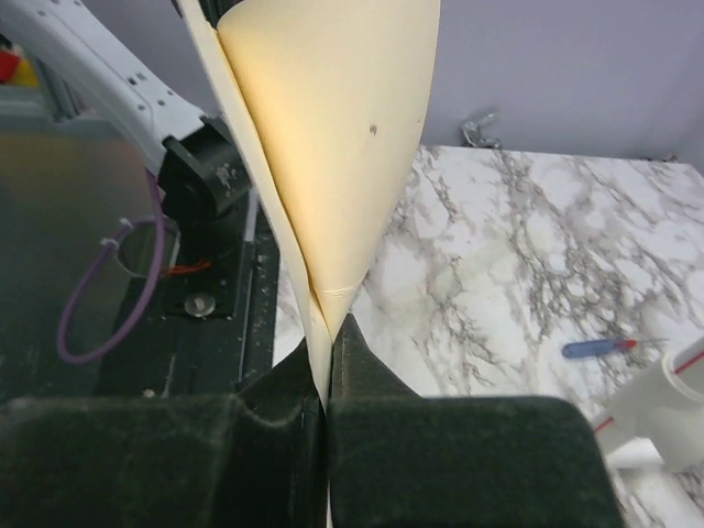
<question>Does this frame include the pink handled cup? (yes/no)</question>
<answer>No</answer>
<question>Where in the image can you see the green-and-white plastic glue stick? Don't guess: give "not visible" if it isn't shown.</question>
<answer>not visible</answer>
